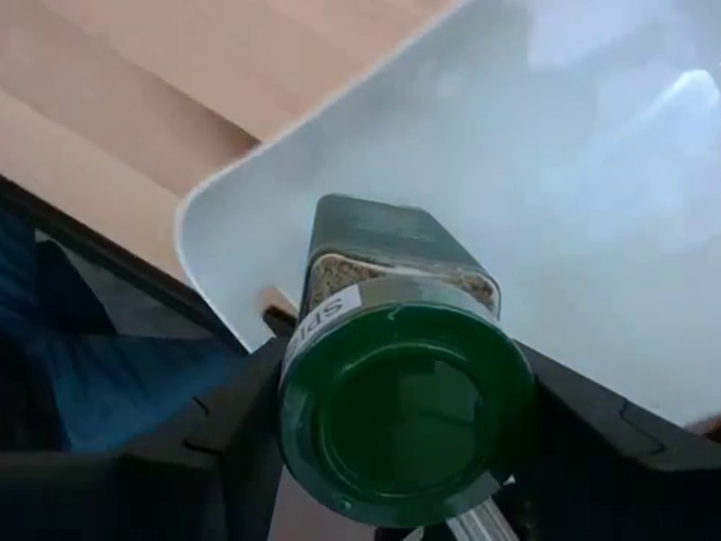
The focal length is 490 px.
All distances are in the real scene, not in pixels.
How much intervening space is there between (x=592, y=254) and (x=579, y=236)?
0.010 metres

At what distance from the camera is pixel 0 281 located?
1.805 ft

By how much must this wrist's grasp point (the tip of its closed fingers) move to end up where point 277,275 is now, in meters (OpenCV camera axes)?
(-0.049, -0.017, 0.126)

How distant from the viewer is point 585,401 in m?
0.075

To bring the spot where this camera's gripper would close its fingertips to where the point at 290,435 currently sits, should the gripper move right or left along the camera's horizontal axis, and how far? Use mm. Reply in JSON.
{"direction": "left", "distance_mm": 19}

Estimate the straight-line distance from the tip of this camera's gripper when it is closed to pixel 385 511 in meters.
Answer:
0.035

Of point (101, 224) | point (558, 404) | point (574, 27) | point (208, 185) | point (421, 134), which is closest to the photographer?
point (558, 404)

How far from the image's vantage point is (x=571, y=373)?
0.086 metres

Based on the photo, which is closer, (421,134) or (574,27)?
(574,27)

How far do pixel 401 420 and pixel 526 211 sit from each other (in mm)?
146

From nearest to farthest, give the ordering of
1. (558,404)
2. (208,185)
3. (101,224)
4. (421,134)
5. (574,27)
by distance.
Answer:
(558,404)
(574,27)
(421,134)
(208,185)
(101,224)

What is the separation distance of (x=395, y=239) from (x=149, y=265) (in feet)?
0.577

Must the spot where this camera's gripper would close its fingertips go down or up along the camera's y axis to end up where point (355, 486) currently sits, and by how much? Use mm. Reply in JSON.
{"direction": "down", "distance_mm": 17}

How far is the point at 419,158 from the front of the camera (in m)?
0.200

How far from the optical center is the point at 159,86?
8.18 inches

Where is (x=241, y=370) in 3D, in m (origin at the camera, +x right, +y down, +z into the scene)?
(-0.021, 0.017, 0.084)

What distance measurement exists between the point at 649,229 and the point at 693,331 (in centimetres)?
5.3

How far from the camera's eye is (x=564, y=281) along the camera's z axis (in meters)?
0.212

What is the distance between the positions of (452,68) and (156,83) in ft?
0.410

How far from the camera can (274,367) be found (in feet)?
0.282

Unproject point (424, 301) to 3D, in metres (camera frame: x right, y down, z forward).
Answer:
(0.010, 0.005, 0.075)

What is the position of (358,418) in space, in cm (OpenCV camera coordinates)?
(0.0, 2.4, 7.7)

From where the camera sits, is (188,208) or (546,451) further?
(188,208)

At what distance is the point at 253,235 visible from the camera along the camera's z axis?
22.8cm

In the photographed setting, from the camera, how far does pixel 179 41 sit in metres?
0.197

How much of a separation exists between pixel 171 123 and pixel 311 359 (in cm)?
17.8

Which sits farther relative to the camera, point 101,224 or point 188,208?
point 101,224
